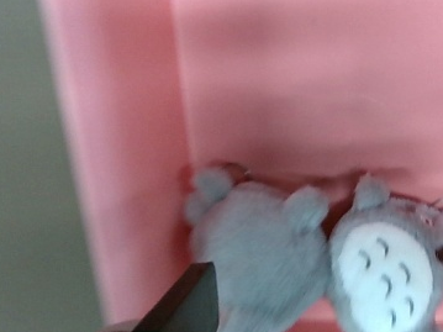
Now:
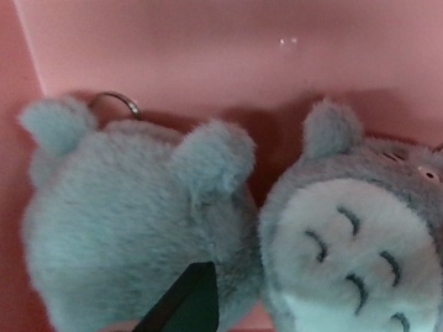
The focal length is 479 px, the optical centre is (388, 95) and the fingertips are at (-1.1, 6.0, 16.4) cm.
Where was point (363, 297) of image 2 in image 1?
[390, 288]
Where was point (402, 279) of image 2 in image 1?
[411, 279]
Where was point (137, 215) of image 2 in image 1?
[268, 239]
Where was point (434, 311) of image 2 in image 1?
[427, 298]
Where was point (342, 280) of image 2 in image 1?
[379, 278]
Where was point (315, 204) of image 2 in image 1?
[364, 236]
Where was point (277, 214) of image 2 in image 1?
[342, 241]
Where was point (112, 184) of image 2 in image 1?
[254, 221]
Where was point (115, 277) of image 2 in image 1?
[256, 274]
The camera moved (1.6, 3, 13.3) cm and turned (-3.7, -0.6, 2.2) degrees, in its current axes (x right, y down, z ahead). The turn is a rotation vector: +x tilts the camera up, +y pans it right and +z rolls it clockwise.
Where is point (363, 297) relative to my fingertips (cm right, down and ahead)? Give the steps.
In image 1: (390, 288)
Lens distortion: small
Corrected for the turn = (390, 288) rotated by (3.7, 0.6, -2.2) degrees = (402, 253)
Disparity in y = 253 - 297 = -44 px
Pixels from centre = 253 - 95 = 158 px
Depth = (focal length · move down - pixels from centre · move ahead) / disparity = (479 · 3 - 158 · 13.3) / (-44) = (1437 - 2101.4) / (-44) = -664.4 / (-44) = 15.1 cm
Right of the camera = (x - centre x) · depth / focal length = (363 - 388) · 15.1 / 479 = -0.8 cm
Down from the camera = (y - centre y) · depth / focal length = (297 - 95) · 15.1 / 479 = 6.4 cm
From the fingertips = (right, down, depth) - fingertips = (-0.8, 6.4, 15.1) - (-1.1, 6.0, 16.4) = (0.3, 0.4, -1.3) cm
Would the fingertips close on that exact spot? yes
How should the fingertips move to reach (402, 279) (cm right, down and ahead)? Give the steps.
In image 1: (411, 279)
Lens distortion: small
Corrected for the turn = (411, 279) rotated by (3.7, 0.6, -2.2) degrees = (422, 243)
Disparity in y = 243 - 279 = -36 px
Pixels from centre = 243 - 95 = 148 px
Depth = (focal length · move down - pixels from centre · move ahead) / disparity = (479 · 3 - 148 · 13.3) / (-36) = (1437 - 1968.4) / (-36) = -531.4 / (-36) = 14.8 cm
Right of the camera = (x - centre x) · depth / focal length = (402 - 388) · 14.8 / 479 = 0.4 cm
Down from the camera = (y - centre y) · depth / focal length = (279 - 95) · 14.8 / 479 = 5.7 cm
From the fingertips = (right, down, depth) - fingertips = (0.4, 5.7, 14.8) - (-1.1, 6.0, 16.4) = (1.5, -0.3, -1.6) cm
Would the fingertips close on that exact spot? yes
